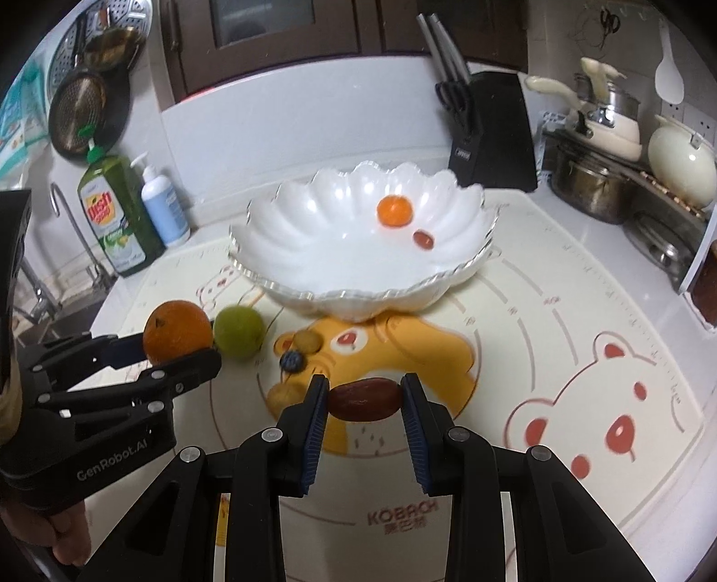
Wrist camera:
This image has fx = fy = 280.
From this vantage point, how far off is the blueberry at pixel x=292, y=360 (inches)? That's 8.5in.
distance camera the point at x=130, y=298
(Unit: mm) Estimated at 344mm.
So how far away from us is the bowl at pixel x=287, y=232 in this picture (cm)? Maybe 35.5cm.
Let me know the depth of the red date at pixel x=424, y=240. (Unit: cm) 31.0cm or so.
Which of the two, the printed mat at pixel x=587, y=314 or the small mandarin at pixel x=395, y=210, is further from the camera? The small mandarin is the more distant one.
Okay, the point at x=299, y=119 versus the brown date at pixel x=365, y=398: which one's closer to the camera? The brown date at pixel x=365, y=398, by the look of it.
